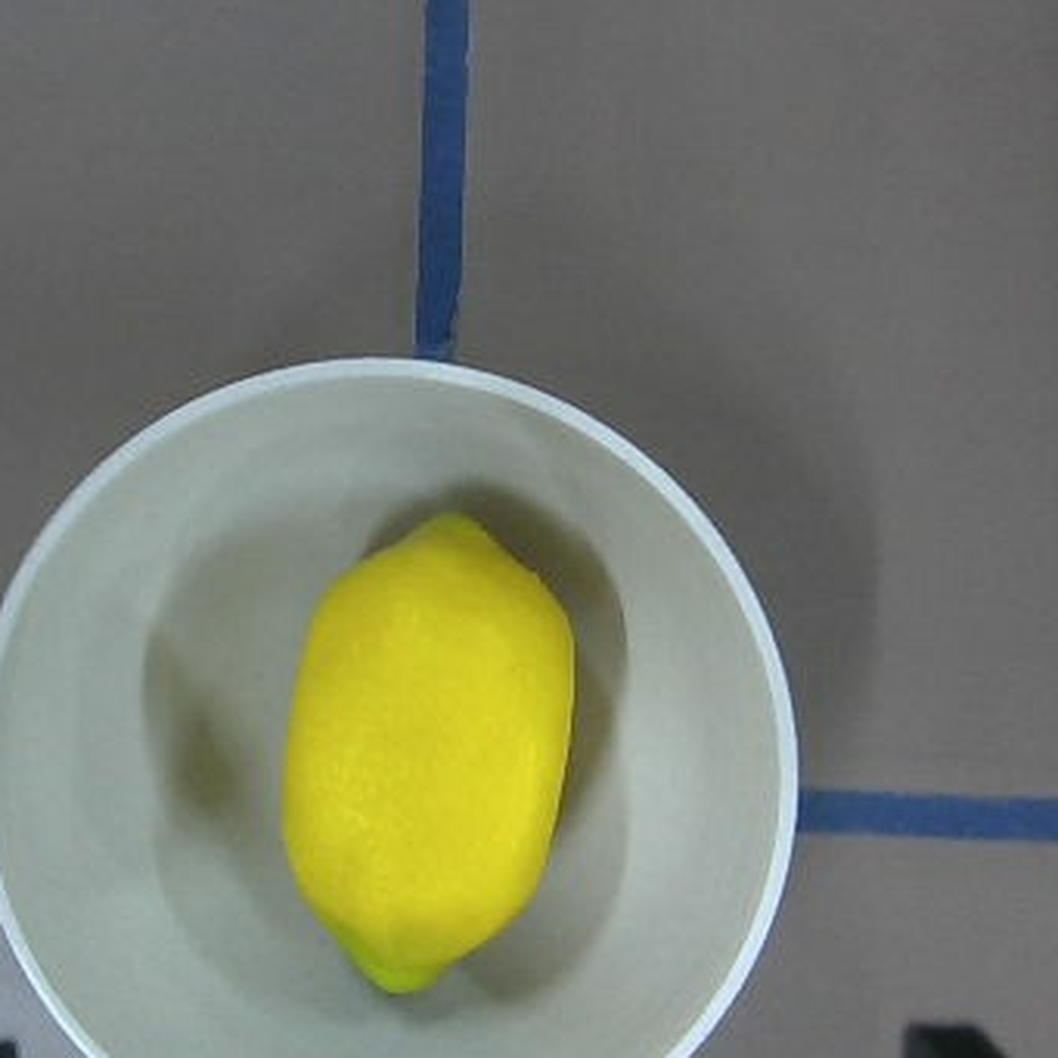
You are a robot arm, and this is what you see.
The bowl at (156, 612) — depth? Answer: roughly 308mm
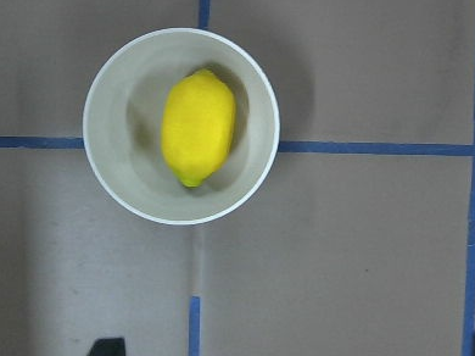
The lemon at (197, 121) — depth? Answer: roughly 441mm
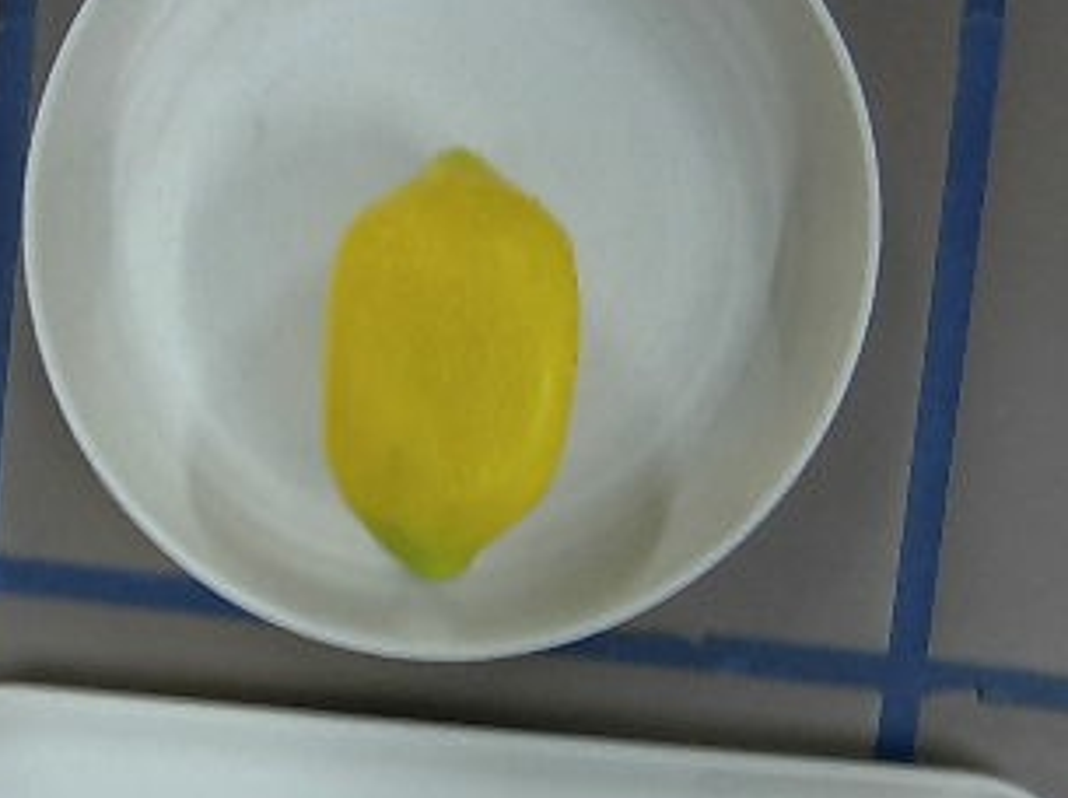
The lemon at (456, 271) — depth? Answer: roughly 350mm
